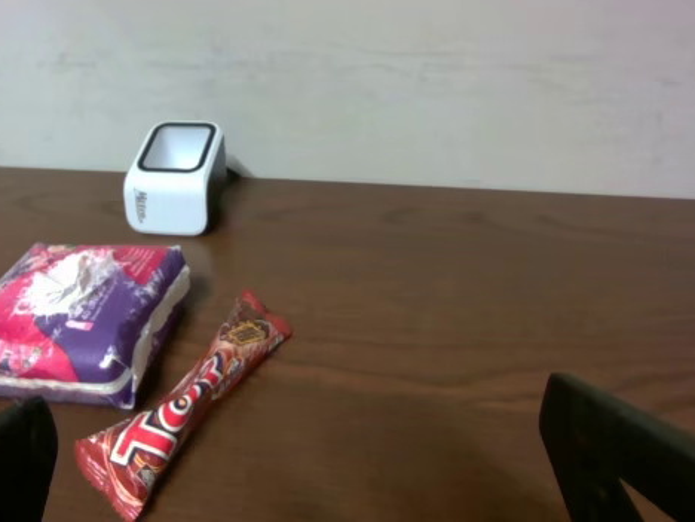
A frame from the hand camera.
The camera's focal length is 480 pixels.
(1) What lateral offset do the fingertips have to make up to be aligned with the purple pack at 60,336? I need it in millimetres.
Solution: left by 136
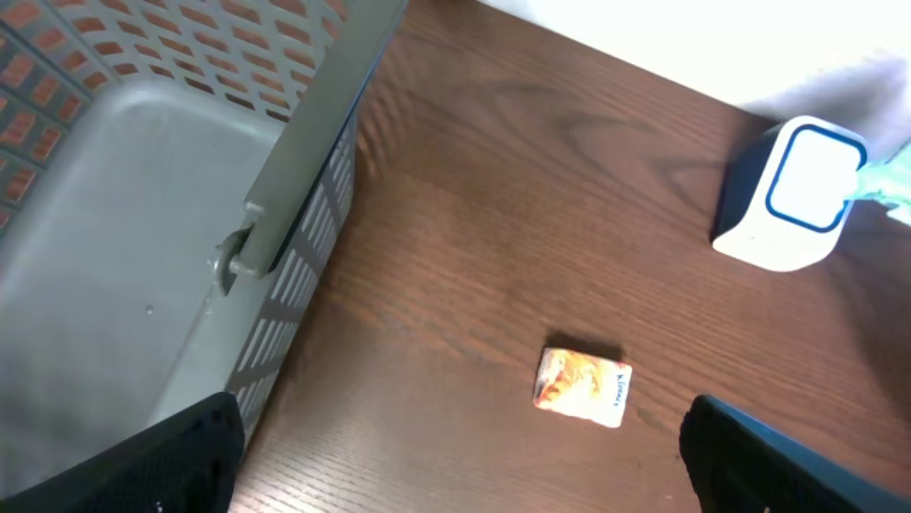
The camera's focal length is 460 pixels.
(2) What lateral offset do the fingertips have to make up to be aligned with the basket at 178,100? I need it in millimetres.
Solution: left by 250
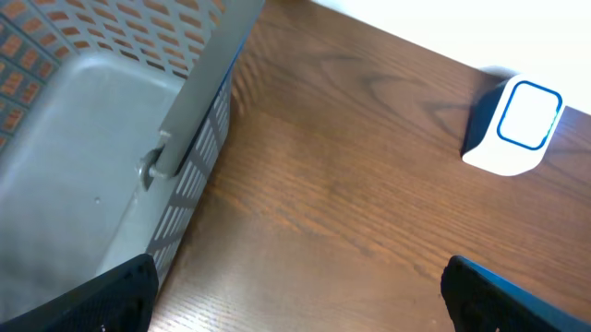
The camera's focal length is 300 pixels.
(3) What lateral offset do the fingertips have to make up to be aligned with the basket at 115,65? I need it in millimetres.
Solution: left by 251
